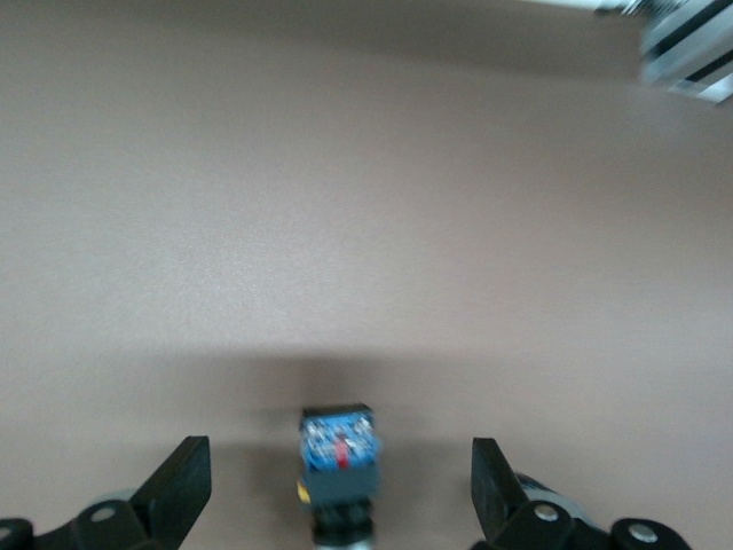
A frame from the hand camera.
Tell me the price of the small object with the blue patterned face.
Can't tell from the photo.
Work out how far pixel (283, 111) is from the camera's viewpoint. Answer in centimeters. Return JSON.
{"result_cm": 23.6}
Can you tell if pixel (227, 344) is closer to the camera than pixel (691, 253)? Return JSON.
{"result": true}
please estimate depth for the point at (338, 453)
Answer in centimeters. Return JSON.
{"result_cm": 20.8}
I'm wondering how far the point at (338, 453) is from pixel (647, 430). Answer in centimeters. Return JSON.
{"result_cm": 19.0}
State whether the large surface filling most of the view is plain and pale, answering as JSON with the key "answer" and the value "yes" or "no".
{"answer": "yes"}
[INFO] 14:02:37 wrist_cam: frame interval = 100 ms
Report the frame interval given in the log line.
100 ms
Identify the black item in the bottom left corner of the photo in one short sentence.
It looks like one of the gripper's fingers.
